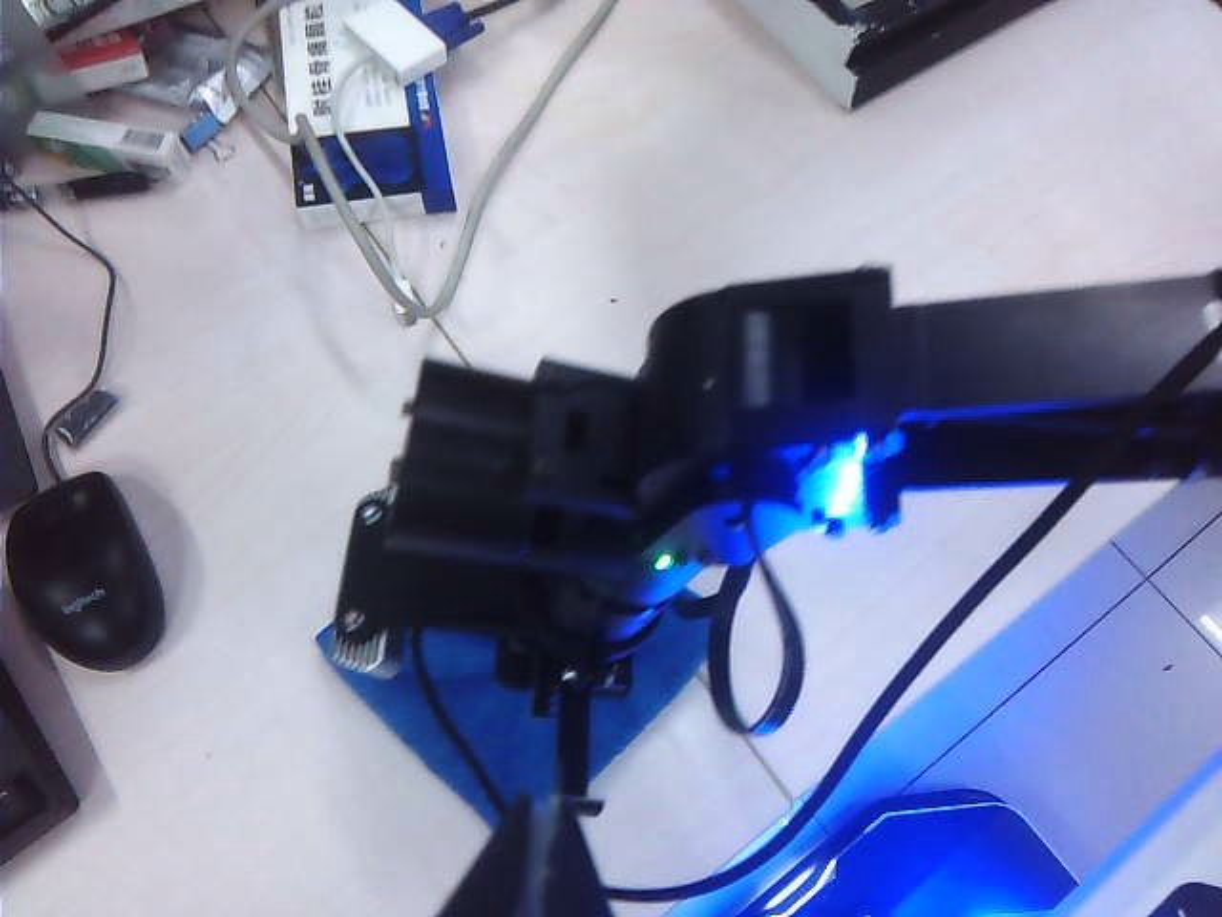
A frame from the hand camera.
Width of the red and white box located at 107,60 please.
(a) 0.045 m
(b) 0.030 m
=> (a) 0.045 m
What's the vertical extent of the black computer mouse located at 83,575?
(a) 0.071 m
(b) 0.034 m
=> (b) 0.034 m
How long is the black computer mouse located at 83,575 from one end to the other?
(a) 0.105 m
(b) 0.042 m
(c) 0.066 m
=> (a) 0.105 m
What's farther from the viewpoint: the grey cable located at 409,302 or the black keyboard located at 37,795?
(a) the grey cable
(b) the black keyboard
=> (a) the grey cable
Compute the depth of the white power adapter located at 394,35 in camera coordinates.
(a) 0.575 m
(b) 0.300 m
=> (a) 0.575 m
